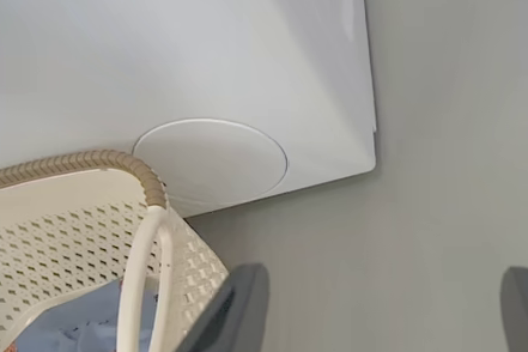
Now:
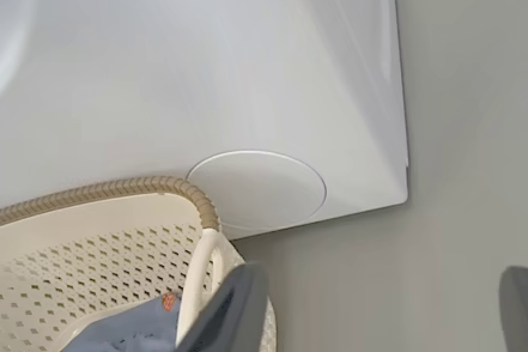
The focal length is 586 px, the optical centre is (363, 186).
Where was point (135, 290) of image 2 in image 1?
[90, 273]
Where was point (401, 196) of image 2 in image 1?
[369, 164]
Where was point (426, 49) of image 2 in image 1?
[394, 5]
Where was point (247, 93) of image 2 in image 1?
[190, 56]
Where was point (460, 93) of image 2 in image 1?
[430, 51]
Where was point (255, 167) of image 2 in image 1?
[208, 137]
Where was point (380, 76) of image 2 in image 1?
[341, 33]
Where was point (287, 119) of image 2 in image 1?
[238, 83]
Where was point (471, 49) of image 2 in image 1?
[441, 3]
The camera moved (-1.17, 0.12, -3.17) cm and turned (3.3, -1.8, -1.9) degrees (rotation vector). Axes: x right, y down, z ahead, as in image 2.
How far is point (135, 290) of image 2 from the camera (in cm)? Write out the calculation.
Match in image 1: (90, 273)
Lens distortion: small
Corrected for the turn = (90, 273) rotated by (-3.3, 1.8, 1.9) degrees = (106, 298)
Disparity in x = 106 − 135 = -29 px
Pixels from centre = 106 − 363 = -257 px
Depth = (focal length × move right − pixels from centre × move ahead) ÷ disparity = (586 × (-1.17) − (-257) × (-3.17)) ÷ (-29) = (-685.62 − 814.69) ÷ (-29) = -1500.31 ÷ (-29) = 51.7 cm
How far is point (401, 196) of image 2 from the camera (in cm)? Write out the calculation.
Match in image 1: (369, 164)
Lens distortion: small
Corrected for the turn = (369, 164) rotated by (-3.3, 1.8, 1.9) degrees = (388, 198)
Disparity in x = 388 − 401 = -13 px
Pixels from centre = 388 − 363 = 25 px
Depth = (focal length × move right − pixels from centre × move ahead) ÷ disparity = (586 × (-1.17) − 25 × (-3.17)) ÷ (-13) = (-685.62 − (-79.25)) ÷ (-13) = -606.37 ÷ (-13) = 46.6 cm
